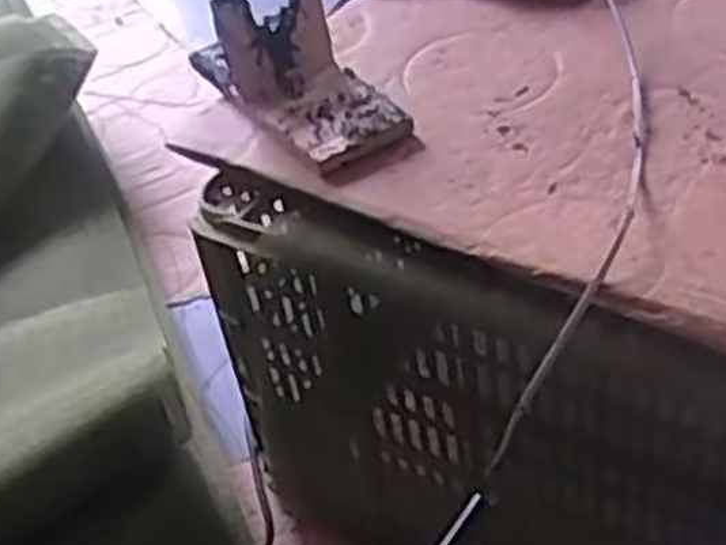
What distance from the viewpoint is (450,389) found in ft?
2.411

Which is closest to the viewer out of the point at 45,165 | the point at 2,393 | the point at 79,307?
the point at 2,393

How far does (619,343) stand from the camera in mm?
617

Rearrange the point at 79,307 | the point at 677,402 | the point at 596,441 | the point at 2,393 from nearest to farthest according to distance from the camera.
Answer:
the point at 677,402, the point at 596,441, the point at 2,393, the point at 79,307

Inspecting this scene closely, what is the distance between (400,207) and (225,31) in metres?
0.189

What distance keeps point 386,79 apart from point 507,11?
131mm

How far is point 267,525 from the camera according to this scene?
3.087ft

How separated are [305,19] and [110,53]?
825 millimetres

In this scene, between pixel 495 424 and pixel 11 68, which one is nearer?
pixel 495 424

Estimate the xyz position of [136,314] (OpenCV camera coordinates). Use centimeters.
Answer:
(-22.4, 4.4, 108.5)

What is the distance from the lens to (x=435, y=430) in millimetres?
782

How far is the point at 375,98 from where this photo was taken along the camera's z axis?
788mm

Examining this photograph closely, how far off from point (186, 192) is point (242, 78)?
0.546m

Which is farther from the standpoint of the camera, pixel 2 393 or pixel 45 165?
pixel 45 165

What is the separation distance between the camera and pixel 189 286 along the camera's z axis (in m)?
1.215

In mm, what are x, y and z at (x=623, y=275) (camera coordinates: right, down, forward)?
(157, 1, 617)

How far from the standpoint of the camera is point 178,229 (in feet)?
4.138

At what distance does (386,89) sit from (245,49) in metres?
0.107

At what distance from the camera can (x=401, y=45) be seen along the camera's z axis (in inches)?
33.50

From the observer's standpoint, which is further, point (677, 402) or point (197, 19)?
point (197, 19)

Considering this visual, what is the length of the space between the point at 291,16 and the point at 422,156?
0.146 m

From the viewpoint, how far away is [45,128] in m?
1.240

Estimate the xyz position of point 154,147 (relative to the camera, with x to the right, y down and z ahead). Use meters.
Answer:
(-0.260, -0.156, 1.389)
